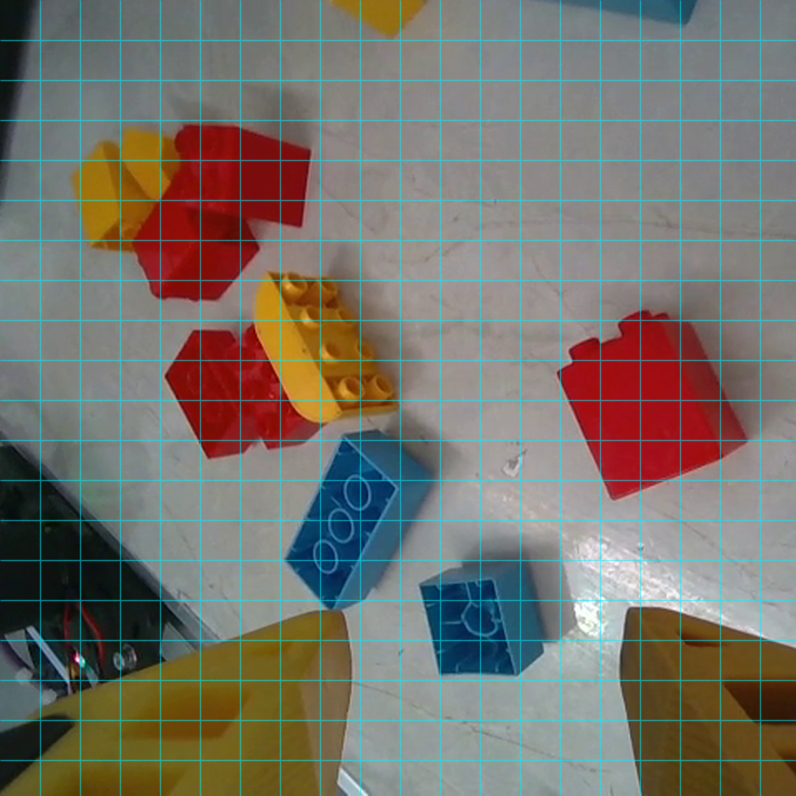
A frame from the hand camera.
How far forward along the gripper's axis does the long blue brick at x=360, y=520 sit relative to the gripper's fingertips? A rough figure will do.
128 mm
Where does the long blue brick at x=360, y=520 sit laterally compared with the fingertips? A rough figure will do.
44 mm left
